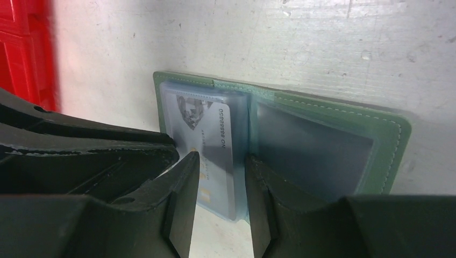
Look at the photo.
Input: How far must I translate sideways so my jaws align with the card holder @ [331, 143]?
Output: Right 5.4 cm
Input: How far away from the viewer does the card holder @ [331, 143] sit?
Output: 11.3 cm
